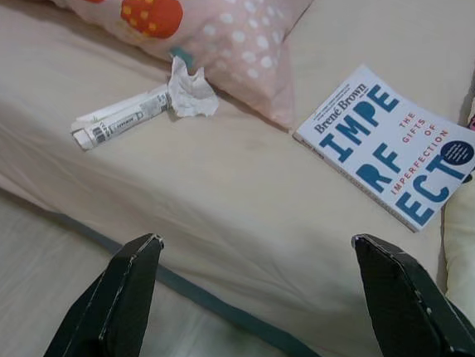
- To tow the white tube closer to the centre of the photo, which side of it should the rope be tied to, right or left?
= right
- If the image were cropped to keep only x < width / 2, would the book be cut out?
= yes
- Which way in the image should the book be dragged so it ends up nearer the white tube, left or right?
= left
